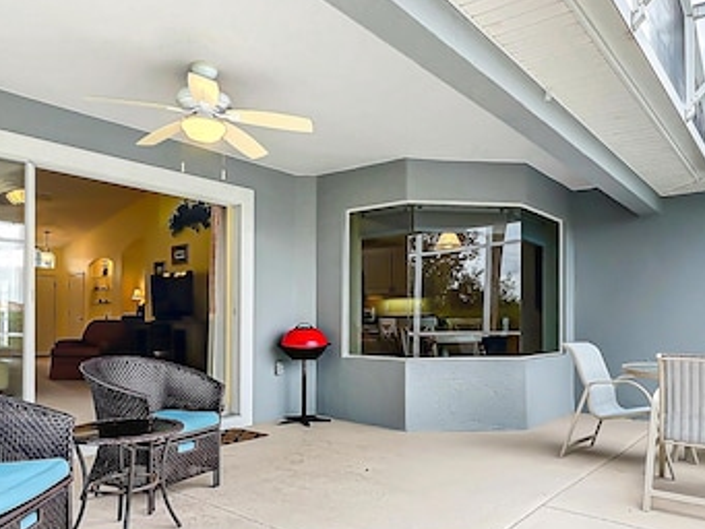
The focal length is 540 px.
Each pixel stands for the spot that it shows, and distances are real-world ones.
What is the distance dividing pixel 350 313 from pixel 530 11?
147 inches

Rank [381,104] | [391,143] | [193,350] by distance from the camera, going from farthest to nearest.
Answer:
[193,350]
[391,143]
[381,104]

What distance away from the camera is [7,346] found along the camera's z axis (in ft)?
13.4

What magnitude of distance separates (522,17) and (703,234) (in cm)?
426

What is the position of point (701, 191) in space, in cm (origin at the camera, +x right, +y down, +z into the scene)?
(371, -75, 560)

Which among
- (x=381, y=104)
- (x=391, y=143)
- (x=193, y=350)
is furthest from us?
(x=193, y=350)

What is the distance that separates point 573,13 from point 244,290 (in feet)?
12.7

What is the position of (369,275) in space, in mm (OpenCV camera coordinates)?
(203, 157, 5775)

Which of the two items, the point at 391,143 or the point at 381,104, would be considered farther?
the point at 391,143

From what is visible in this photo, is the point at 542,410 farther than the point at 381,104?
Yes

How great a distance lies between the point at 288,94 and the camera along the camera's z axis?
4046mm

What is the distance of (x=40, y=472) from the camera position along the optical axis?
2158 millimetres

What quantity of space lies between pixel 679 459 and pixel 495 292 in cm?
224

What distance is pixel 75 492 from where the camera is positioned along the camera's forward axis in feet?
11.4

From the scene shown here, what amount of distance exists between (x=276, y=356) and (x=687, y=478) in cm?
394

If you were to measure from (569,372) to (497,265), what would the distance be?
1821 mm

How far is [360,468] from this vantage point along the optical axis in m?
3.83

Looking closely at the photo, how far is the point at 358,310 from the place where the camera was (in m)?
5.78

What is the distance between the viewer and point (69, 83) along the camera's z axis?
13.1 ft

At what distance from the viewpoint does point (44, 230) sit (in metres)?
10.3

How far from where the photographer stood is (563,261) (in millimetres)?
6371

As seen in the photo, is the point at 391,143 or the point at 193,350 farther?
the point at 193,350

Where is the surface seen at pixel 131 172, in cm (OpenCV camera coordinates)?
(-182, -72, 478)
